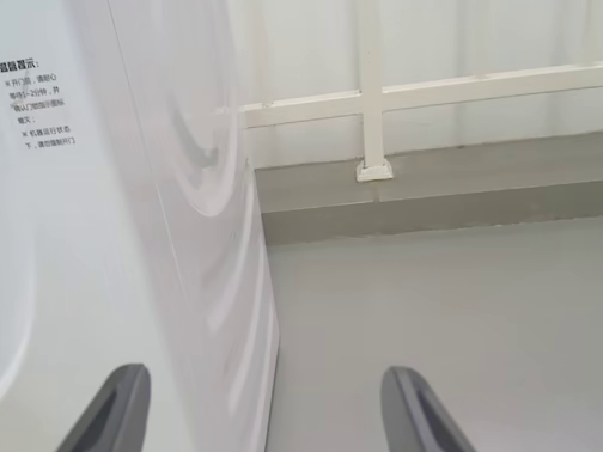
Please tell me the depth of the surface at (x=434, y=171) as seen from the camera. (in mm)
1159 mm
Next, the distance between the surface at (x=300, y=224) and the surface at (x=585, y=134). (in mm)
600 mm
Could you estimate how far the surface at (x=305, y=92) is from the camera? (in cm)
111.1 cm
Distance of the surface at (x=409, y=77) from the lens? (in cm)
111.7 cm
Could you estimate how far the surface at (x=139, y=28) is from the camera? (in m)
0.358 m
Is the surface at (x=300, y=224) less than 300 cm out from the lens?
Yep
